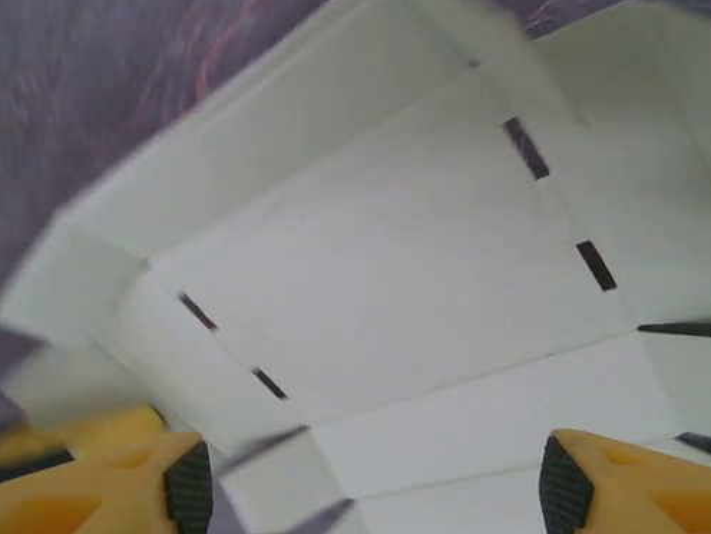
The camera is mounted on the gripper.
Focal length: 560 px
The range from the camera to the spot at pixel column 445, row 523 is 23.3 cm.
The camera's distance to the spot at pixel column 121, row 210 comes out to 19.5 cm.
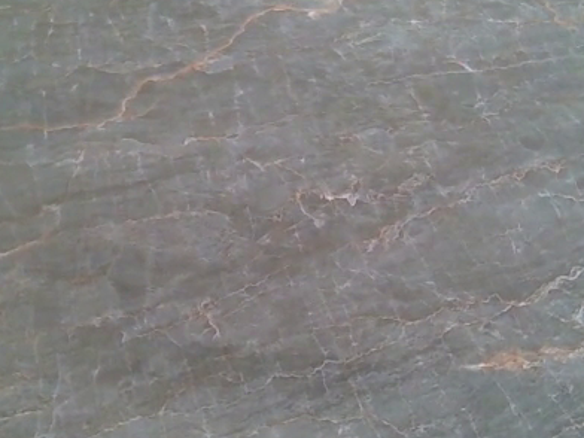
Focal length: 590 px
The range from the camera to the spot at pixel column 347, row 169 is 36.1 cm.
The camera's distance to the spot at pixel column 140, row 164 comes out to 36.1 cm.
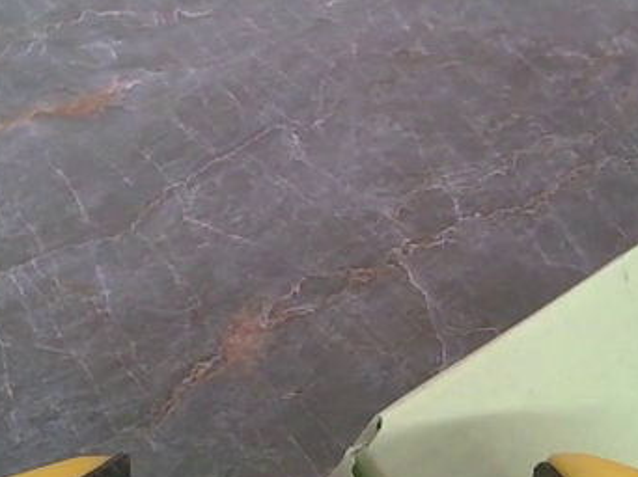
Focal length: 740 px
The range from the camera to the spot at pixel column 616, row 56 is 34.8 cm.
The camera's distance to the spot at pixel column 327, row 252 comes out to 23.9 cm.
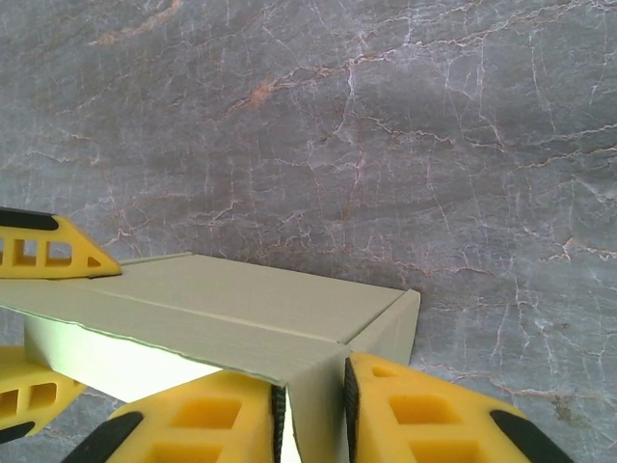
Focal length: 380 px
The range from the camera to the spot at pixel column 382, row 169 is 20.9 cm.
The camera's distance to the spot at pixel column 427, row 126 comes out to 20.0 cm.
